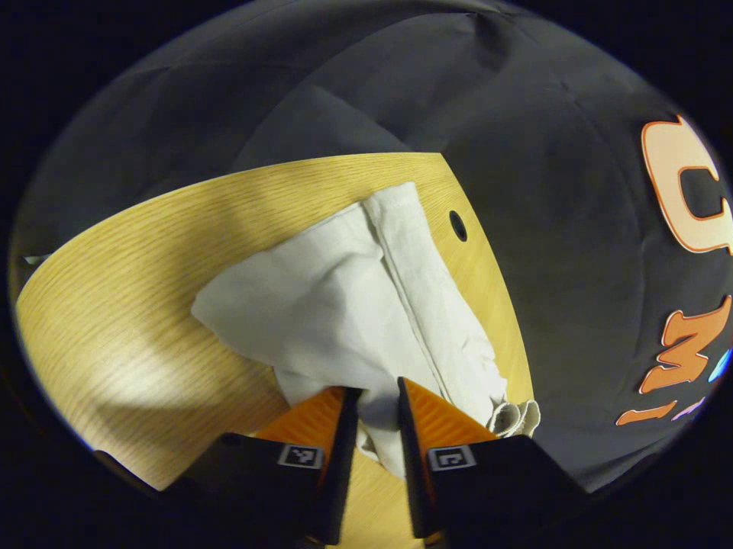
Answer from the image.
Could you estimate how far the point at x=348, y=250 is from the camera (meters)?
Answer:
0.154 m.
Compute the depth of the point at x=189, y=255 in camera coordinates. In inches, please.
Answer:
3.8 in.
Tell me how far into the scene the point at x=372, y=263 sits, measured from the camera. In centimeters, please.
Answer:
15.9 cm.
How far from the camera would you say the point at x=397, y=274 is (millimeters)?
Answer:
174 mm.
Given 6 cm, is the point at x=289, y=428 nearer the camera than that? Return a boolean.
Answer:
False
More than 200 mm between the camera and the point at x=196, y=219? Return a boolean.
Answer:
False
